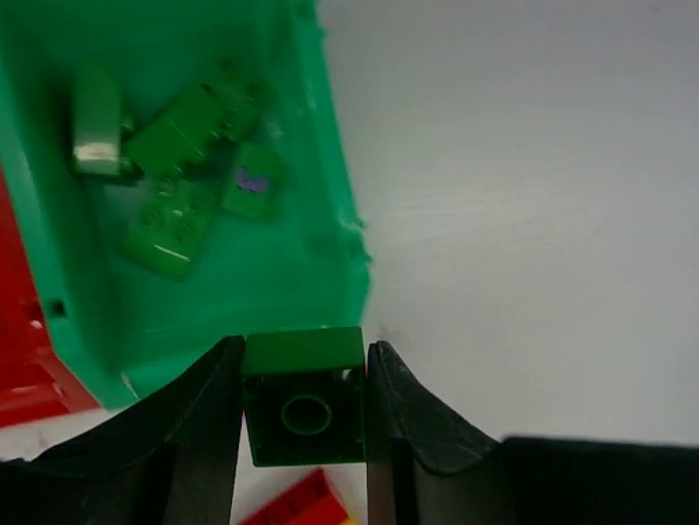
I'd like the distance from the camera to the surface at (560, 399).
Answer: About 33.2 cm.
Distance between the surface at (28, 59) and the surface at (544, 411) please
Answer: About 32.2 cm.
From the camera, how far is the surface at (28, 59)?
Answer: About 19.8 cm.
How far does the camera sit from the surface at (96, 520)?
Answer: About 5.0 cm.
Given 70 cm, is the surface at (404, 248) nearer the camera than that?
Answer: Yep.
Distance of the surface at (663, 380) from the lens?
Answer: About 34.9 cm.
